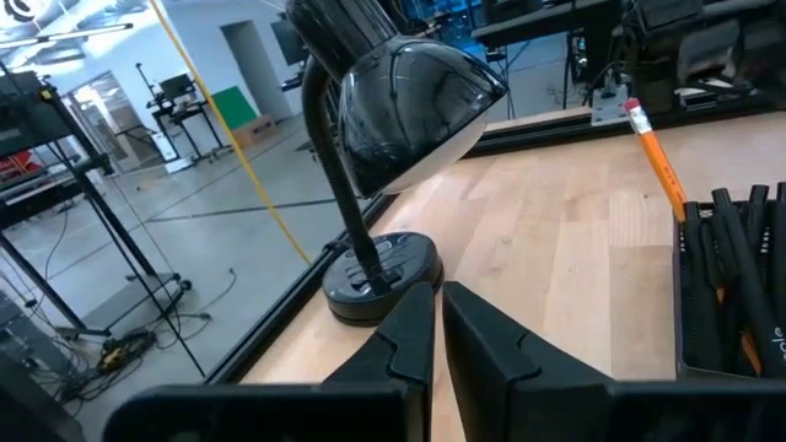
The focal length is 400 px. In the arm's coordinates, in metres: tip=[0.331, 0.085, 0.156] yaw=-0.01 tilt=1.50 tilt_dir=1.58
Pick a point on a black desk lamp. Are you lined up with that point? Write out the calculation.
Black desk lamp: pixel (393, 111)
Spot straight below the gripper: below the image
Error right in the image ~ -0.005 m
Error up in the image ~ 0.174 m
Image right, in the arm's axes = (cos(yaw), sin(yaw)) = (cos(-0.01), sin(-0.01)) = (1.000, -0.010)
Image up, in the arm's axes = (-sin(yaw), cos(yaw)) = (0.010, 1.000)
Move = error right * image right + error up * image up = -0.005 * (1.000, -0.010) + 0.174 * (0.010, 1.000) = (-0.003, 0.174) m
New position = tip + move = (0.331, 0.085) + (-0.003, 0.174) = (0.328, 0.259) m
Length of the move = sqrt((-0.003)**2 + 0.174**2) = 0.174 m
Lined up (within 0.02 m)? 0.174 >= 0.02, so no
